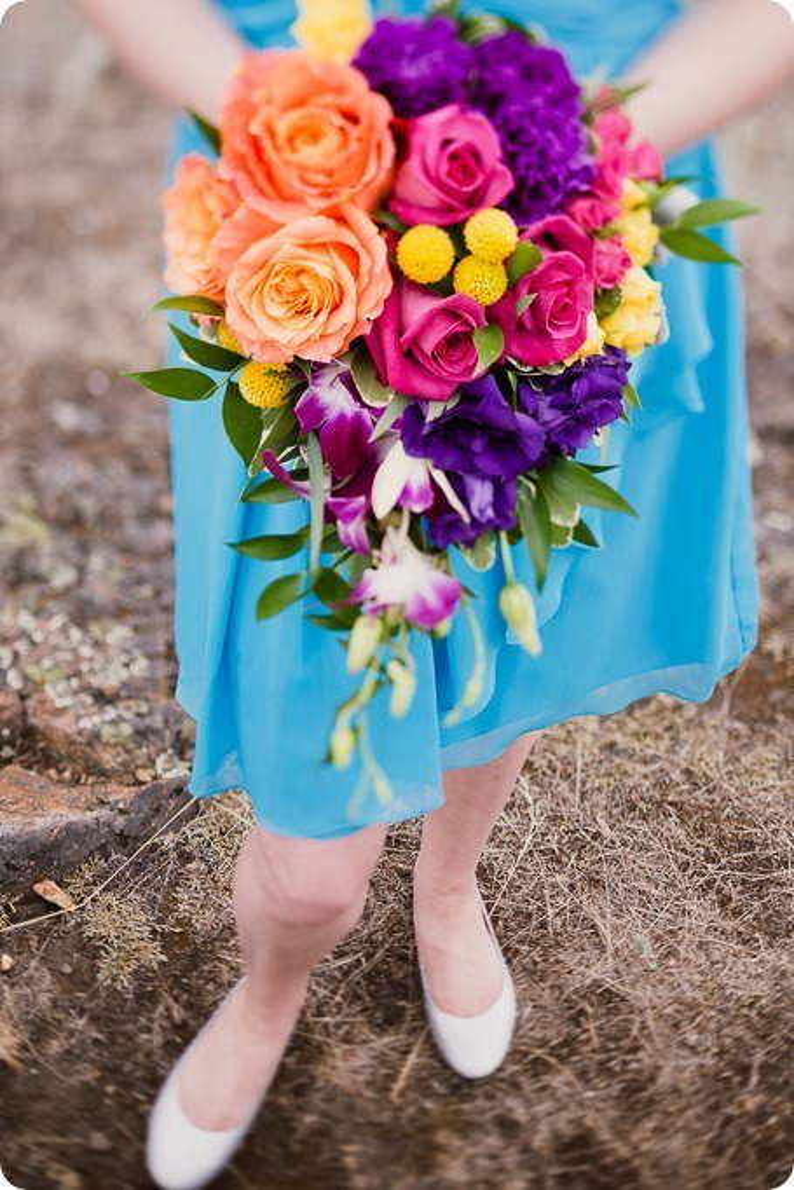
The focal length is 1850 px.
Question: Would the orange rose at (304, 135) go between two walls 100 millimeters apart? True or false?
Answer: True

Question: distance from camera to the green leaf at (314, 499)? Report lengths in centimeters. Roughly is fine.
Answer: 95

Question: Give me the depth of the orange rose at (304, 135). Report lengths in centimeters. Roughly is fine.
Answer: 92

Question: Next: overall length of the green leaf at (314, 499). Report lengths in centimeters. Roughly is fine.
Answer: 7

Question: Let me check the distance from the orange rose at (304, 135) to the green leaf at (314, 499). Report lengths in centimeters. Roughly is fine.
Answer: 18

